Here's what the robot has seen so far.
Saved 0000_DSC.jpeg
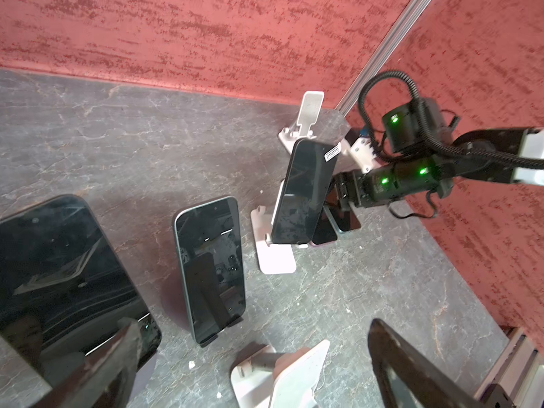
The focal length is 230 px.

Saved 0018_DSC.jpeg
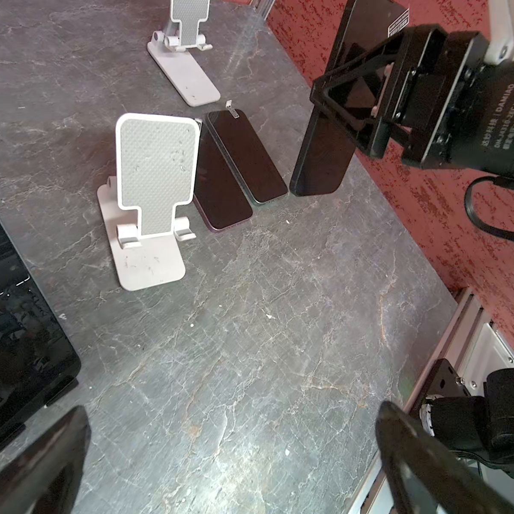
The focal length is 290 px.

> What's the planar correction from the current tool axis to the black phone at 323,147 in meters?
Roughly 0.080 m to the right and 0.052 m up.
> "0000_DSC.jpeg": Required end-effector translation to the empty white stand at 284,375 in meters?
0.024 m to the right, 0.109 m down and 0.042 m forward to get there.
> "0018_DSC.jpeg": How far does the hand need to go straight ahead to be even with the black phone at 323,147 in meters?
About 0.207 m.
